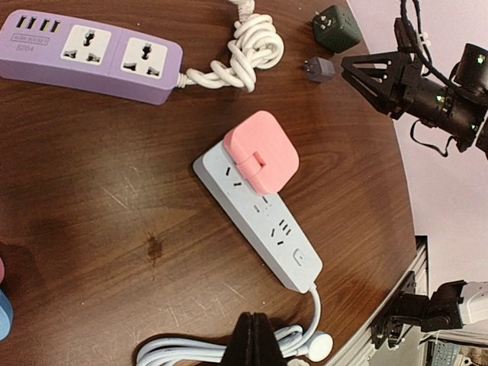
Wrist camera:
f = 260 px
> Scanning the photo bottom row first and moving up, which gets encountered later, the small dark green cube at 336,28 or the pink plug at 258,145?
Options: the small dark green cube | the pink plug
the small dark green cube
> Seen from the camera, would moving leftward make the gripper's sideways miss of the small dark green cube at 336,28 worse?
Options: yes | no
yes
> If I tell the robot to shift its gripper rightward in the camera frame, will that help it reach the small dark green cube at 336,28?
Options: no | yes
yes
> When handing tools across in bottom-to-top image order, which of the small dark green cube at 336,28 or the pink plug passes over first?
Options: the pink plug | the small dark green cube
the pink plug
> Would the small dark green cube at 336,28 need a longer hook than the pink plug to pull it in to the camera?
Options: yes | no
yes
